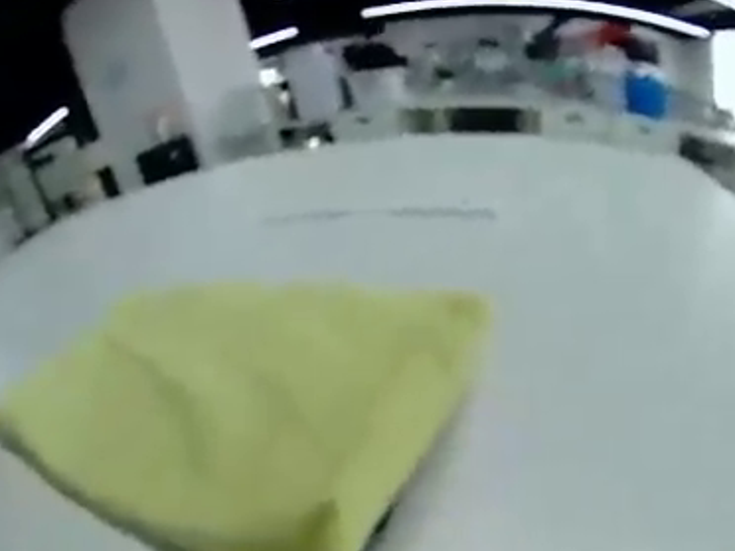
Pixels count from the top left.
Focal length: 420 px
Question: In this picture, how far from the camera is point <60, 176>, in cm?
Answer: about 473 centimetres

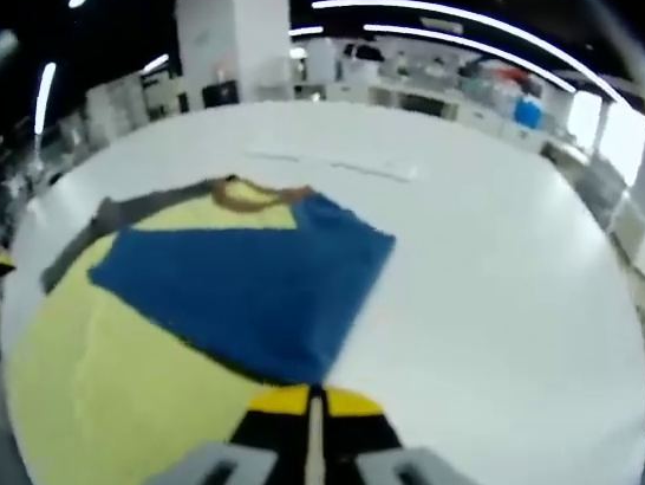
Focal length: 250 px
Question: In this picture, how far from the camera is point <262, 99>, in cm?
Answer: about 243 centimetres

